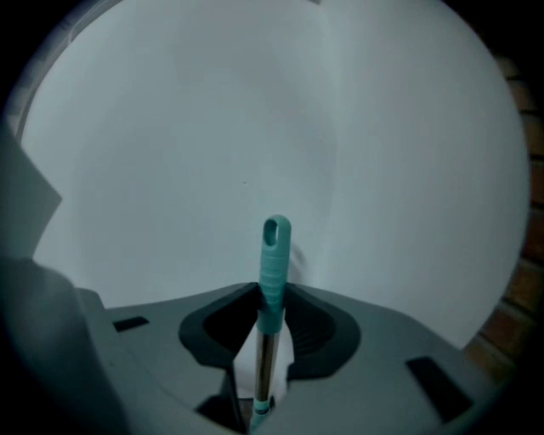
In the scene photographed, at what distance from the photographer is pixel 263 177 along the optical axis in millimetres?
112

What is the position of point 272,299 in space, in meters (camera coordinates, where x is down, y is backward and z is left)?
(0.067, -0.094, 0.000)

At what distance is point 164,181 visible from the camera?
3.96 inches

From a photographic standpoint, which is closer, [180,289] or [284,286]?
[284,286]

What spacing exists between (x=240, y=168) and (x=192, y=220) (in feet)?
0.219

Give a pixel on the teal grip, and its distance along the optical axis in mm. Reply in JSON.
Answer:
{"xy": [274, 254], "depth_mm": 95}

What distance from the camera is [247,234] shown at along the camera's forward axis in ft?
0.391

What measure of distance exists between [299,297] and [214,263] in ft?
0.289

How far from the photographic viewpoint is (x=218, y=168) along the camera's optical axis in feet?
0.347

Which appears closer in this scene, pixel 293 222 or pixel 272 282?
pixel 272 282

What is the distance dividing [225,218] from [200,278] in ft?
0.241

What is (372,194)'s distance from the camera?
0.295 feet

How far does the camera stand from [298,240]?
12.3 cm

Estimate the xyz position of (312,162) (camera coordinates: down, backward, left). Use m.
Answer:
(-0.052, -0.114, -0.038)

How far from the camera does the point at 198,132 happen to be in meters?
0.099

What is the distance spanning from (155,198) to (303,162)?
0.490ft

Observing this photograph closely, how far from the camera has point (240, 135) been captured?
0.338 ft
